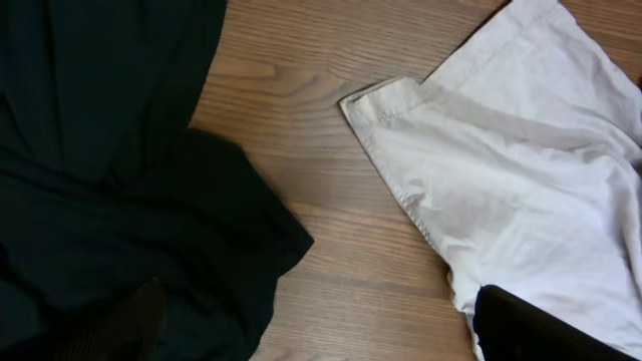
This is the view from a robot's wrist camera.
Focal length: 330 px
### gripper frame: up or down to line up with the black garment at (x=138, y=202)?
For pointing at the black garment at (x=138, y=202), the required vertical shift in the tool frame is down.

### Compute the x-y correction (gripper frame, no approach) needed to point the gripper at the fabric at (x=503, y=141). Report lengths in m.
To center the fabric at (x=503, y=141) on the tool axis, the gripper moves 0.182 meters to the right and 0.036 meters down.

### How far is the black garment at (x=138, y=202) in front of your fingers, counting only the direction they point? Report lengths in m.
In the pointing direction, the distance still to close between the jaws and the black garment at (x=138, y=202) is 0.180 meters.

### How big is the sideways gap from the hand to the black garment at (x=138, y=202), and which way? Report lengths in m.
The TCP must translate sideways to align with the black garment at (x=138, y=202), by 0.164 meters to the left.

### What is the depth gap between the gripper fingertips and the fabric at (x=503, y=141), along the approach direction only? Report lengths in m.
The forward distance from the fingertips along the gripper's axis to the fabric at (x=503, y=141) is 0.241 meters.

